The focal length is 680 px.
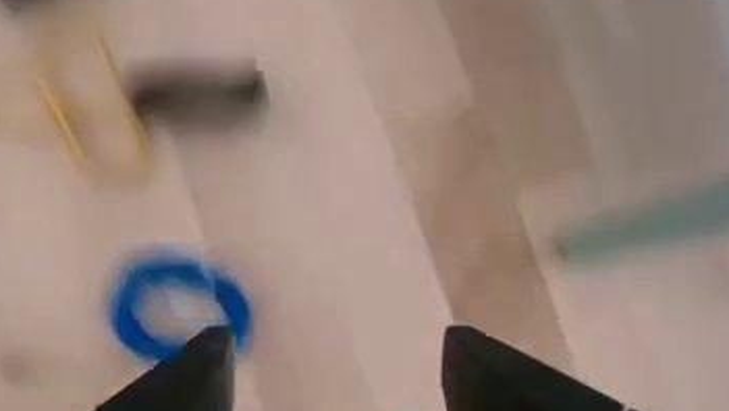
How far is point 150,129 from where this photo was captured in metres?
0.29

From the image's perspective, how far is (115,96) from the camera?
11.21 inches

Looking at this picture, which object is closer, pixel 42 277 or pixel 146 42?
pixel 42 277

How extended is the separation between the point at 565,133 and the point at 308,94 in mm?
124

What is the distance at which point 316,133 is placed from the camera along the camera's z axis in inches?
11.99

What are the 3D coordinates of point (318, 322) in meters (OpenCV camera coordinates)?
(-0.020, 0.051, 0.289)

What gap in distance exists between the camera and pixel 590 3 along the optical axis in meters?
0.35

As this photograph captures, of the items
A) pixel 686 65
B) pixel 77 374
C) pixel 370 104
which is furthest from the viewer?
pixel 686 65

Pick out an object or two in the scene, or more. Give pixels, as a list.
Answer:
- blue band [177,306]

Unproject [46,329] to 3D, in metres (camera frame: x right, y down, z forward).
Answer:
(-0.130, 0.050, 0.260)

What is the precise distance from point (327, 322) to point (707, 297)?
184 mm

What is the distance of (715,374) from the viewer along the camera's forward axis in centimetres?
33.2

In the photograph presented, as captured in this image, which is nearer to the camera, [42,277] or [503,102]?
[42,277]

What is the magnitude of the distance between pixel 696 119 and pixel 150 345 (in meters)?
0.28

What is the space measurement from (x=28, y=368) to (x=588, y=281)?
25.0 cm

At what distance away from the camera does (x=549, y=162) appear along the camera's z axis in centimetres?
33.1

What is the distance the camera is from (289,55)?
1.012 feet

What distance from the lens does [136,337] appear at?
26.3 centimetres
